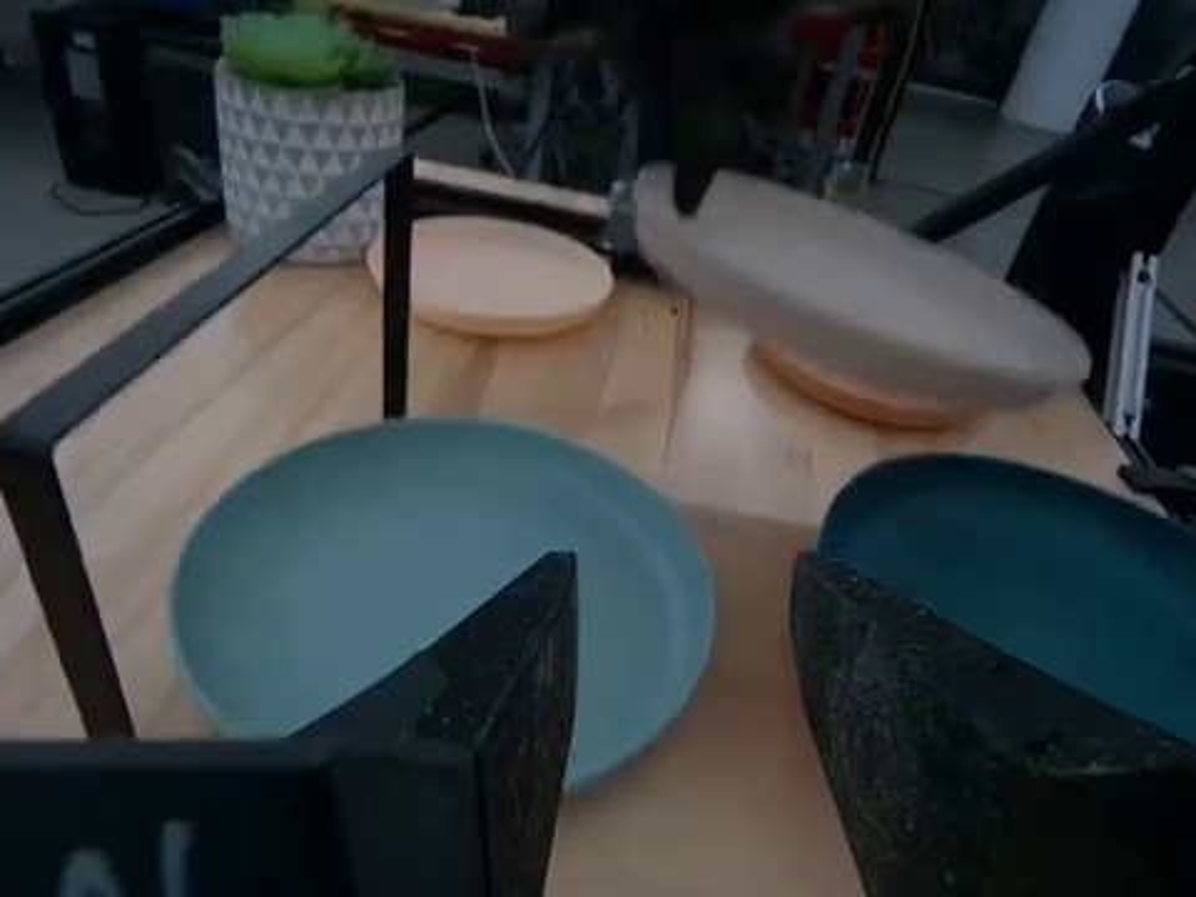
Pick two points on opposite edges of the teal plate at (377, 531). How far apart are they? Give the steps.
Actual size ≈ 18.0 cm
Edges: (181, 552), (711, 632)
Size in the image = √((711 - 181)² + (632 - 552)²) = 536 px
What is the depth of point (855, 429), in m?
0.545
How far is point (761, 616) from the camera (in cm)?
31.7
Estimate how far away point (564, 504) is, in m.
0.344
